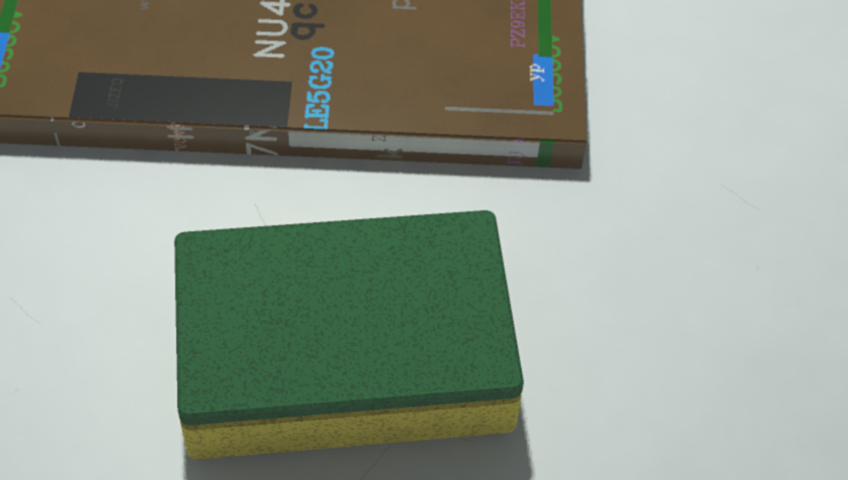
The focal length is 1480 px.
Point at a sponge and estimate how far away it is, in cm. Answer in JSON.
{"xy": [344, 334], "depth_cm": 41.2}
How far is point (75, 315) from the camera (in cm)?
44.5
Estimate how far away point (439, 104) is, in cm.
47.9
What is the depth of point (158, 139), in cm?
47.7
